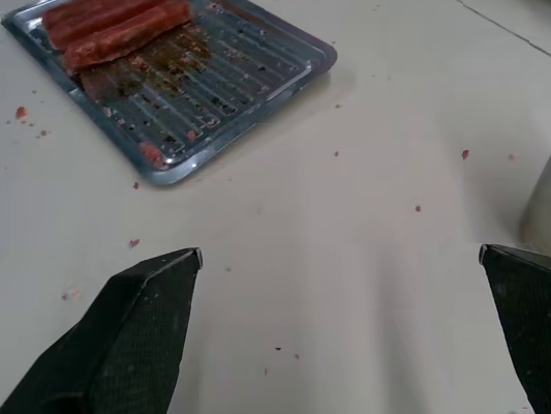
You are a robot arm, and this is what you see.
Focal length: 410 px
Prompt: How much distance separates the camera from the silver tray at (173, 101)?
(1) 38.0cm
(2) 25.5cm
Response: 2

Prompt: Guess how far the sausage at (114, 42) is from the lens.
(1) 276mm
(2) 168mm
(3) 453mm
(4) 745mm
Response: 1

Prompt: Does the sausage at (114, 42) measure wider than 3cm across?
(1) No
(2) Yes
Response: 1

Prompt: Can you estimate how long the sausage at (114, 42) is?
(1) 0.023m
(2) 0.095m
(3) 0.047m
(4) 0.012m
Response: 2

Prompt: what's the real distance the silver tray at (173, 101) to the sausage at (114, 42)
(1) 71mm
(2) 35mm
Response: 1

